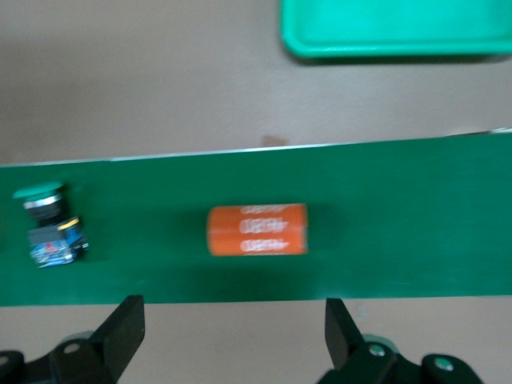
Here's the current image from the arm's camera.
> How far forward along the approach axis does the orange cylinder sit relative to the gripper's fingertips?
a. 4.7cm b. 9.5cm
b
> How far is the orange cylinder displaced vertically from the end effector's aim, in the end effector frame?
1.9cm up
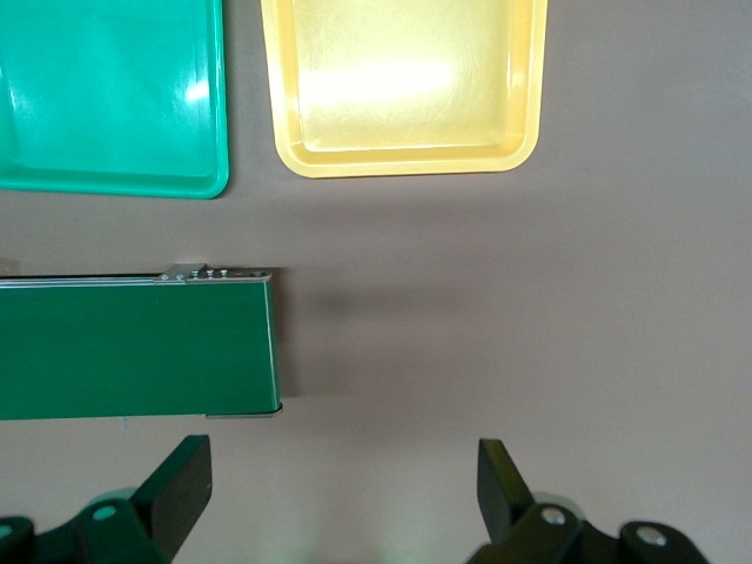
> How far forward along the approach axis does the yellow tray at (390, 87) sit relative to the gripper's fingertips?
a. 32.6cm b. 21.9cm
a
> How far is the yellow tray displaced vertically from the end effector's aim, in the end effector frame?
a. 22.4cm up b. 22.4cm down
a
